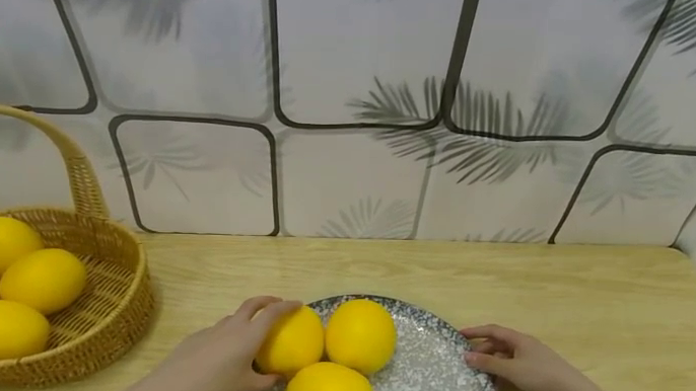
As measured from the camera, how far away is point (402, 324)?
0.56 m

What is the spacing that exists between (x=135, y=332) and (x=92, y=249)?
0.15m

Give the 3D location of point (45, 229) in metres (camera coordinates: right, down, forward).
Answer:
(-0.382, 0.049, 0.616)

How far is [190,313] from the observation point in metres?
0.57

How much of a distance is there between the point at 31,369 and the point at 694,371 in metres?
0.71

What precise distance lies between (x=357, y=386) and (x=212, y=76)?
39.0 centimetres

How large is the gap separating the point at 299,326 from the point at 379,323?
85 millimetres

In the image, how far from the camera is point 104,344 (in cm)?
48.1

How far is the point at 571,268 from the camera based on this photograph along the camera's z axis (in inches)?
26.42

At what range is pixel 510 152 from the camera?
60.9cm

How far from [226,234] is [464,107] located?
37.3 centimetres

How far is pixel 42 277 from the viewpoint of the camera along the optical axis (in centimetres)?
51.1

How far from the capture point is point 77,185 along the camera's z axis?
22.27 inches

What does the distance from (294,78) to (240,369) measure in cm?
33.9

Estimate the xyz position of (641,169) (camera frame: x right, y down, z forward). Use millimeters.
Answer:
(366, -35, 615)

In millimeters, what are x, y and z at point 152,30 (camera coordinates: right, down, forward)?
(-197, -182, 522)

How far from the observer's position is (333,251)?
2.201 feet

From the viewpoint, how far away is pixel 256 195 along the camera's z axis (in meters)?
0.64
